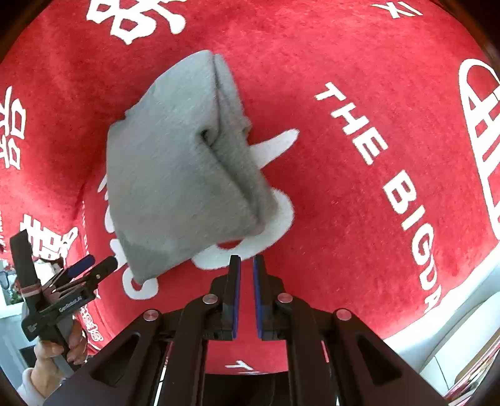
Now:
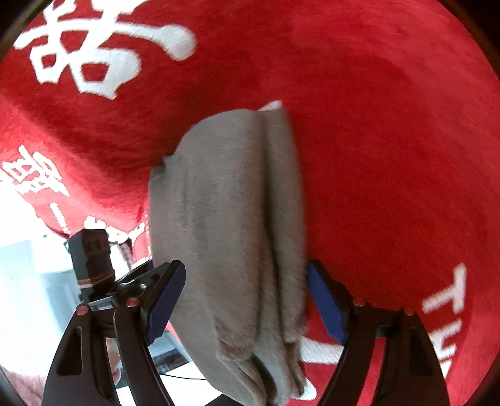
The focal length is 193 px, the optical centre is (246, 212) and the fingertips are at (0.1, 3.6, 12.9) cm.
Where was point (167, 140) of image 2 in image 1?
[137, 92]
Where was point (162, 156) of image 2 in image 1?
[125, 110]
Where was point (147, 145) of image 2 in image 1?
[123, 91]
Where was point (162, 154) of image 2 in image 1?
[126, 108]
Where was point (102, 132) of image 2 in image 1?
[104, 67]
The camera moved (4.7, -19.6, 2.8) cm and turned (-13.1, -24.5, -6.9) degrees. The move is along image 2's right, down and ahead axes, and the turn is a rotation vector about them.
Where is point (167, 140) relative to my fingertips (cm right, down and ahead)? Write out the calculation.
Same point in image 1: (137, 92)
Lens distortion: too large to triangulate
Depth by eye: about 21.7 cm
Right of the camera: about -9.8 cm
Down from the camera: about -9.0 cm
From the fingertips = (right, down, depth) - fingertips = (-9.8, -9.0, 21.7) - (0.1, 3.6, 12.9) = (-9.9, -12.6, 8.8) cm
Between the fingers? no
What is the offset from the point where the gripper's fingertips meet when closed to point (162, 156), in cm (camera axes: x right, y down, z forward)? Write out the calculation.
Same point in image 1: (125, 110)
Lens distortion: too large to triangulate
Depth by eye: about 25.3 cm
Right of the camera: about -12.2 cm
Down from the camera: about -8.0 cm
From the fingertips = (right, down, depth) - fingertips = (-12.2, -8.0, 25.3) - (0.1, 3.6, 12.9) = (-12.3, -11.6, 12.4) cm
Between the fingers? no
